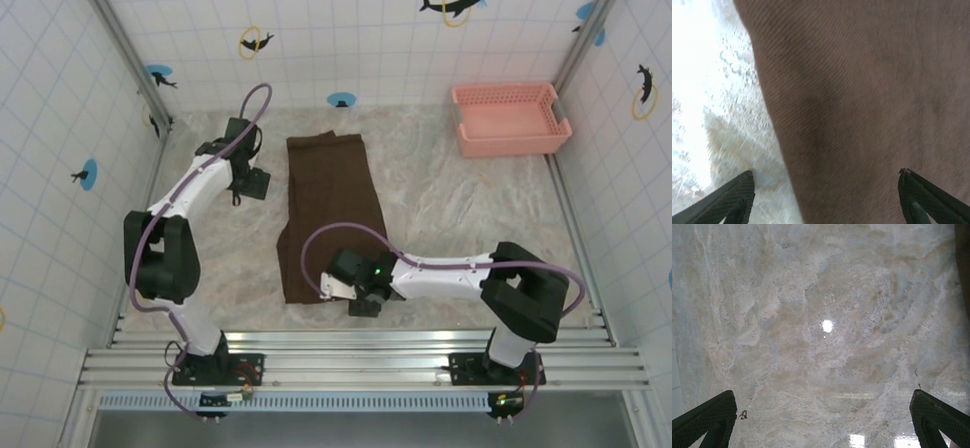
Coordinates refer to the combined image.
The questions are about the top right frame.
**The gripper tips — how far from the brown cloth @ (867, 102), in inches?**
1.9 inches

